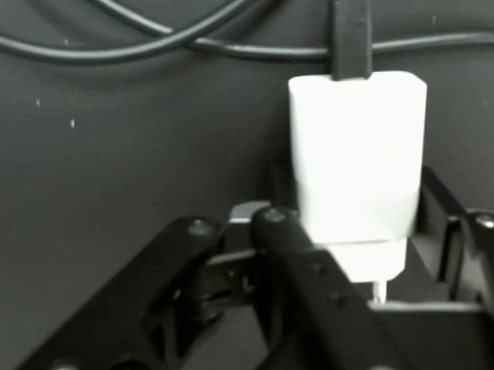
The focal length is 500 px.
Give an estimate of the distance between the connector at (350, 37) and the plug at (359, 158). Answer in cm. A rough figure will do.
Around 4 cm
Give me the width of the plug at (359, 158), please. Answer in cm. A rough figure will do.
Around 4 cm
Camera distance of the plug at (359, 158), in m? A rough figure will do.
Around 0.15 m
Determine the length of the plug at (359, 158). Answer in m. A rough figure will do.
Around 0.07 m
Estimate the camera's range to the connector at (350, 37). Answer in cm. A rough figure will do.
Around 14 cm
